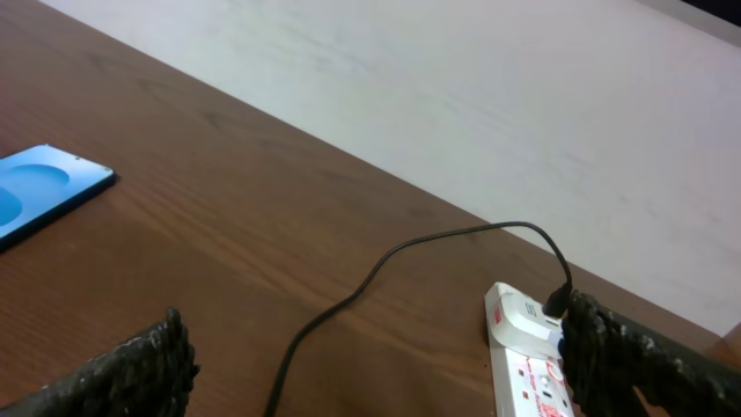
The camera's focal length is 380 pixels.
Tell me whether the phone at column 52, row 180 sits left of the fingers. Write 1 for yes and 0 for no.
1
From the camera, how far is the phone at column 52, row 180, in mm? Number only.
314
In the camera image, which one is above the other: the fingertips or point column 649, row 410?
the fingertips
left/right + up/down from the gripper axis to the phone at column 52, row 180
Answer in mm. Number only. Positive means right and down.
-267, 39
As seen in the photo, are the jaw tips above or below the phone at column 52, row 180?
below
